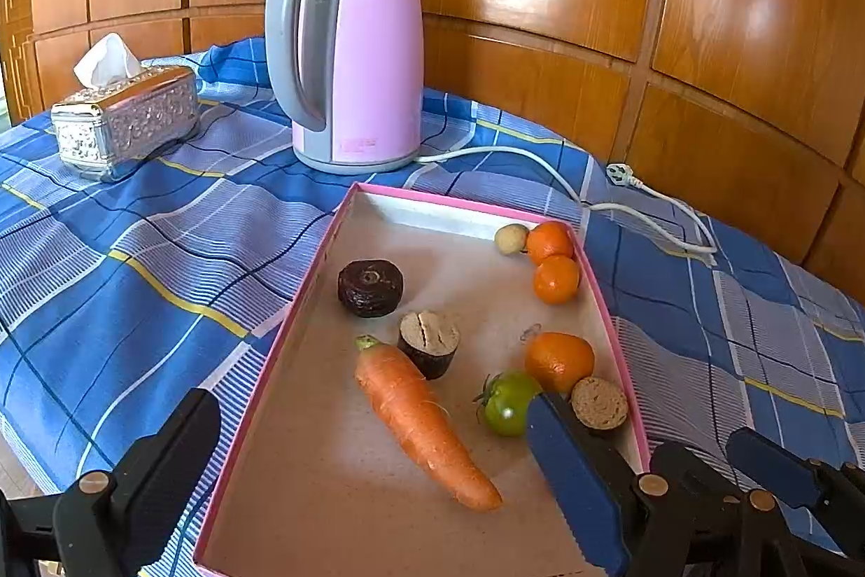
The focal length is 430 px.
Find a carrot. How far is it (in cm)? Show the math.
Pixel: (422, 423)
Edges: (398, 444), (445, 413)
Apparent size = √((445 − 398)² + (444 − 413)²) = 56 px
Actual size ≈ 2.6 cm
Depth = focal length × actual size / apparent size = 430 × 2.6 / 56 = 20.0 cm
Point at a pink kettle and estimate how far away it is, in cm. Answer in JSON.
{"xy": [352, 55], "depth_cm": 36.1}
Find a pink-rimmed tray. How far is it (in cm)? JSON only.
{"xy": [269, 377], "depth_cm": 19.8}
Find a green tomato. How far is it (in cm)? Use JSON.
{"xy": [509, 402], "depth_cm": 19.3}
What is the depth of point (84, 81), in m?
0.39
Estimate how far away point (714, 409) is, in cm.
22.5
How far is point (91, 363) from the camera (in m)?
0.22
